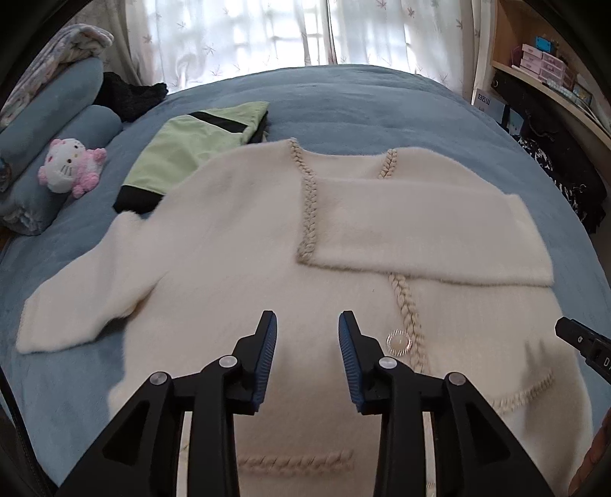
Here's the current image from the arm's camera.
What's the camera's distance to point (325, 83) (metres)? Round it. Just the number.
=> 0.64
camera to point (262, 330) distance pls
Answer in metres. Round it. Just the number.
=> 0.10
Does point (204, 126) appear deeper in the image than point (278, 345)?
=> Yes
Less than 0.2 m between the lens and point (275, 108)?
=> No
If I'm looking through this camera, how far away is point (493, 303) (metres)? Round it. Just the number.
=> 0.19
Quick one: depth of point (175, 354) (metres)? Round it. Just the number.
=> 0.18
